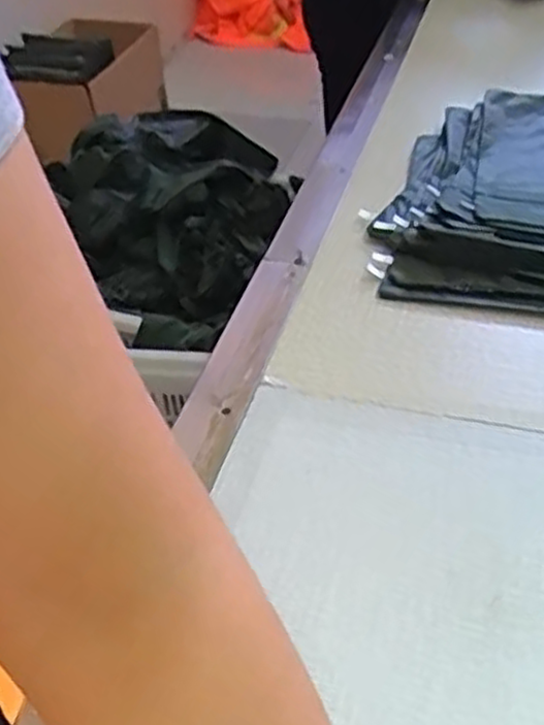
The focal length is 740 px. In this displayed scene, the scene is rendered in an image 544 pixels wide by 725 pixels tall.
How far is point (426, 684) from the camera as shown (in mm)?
383

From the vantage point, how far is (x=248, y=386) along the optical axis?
58.0 cm

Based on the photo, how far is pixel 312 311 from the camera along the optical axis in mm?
647

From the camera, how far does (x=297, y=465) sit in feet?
1.67

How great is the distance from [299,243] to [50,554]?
1.792ft

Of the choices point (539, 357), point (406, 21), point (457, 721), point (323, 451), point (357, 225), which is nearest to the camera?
point (457, 721)

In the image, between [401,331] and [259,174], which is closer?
[401,331]

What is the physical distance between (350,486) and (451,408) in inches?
4.38

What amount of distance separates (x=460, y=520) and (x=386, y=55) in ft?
2.58

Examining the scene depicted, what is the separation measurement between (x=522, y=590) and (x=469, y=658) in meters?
0.06

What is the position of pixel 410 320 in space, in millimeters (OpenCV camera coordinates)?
(118, -33, 637)

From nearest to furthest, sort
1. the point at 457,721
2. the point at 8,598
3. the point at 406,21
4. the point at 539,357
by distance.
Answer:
the point at 8,598 → the point at 457,721 → the point at 539,357 → the point at 406,21

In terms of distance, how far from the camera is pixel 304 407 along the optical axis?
0.56m

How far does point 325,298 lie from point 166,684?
487 millimetres

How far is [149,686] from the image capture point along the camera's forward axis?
7.80 inches

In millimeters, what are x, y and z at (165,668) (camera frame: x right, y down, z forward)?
(-30, 86, 198)

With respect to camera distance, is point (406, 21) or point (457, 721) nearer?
point (457, 721)

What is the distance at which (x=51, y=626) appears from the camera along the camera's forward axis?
0.20 metres

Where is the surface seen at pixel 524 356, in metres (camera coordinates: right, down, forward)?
(0.203, -0.003, 0.594)

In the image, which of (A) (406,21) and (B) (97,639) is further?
(A) (406,21)

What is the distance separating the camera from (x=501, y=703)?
0.38 m

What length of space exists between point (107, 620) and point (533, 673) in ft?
0.96

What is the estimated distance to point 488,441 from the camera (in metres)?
0.52
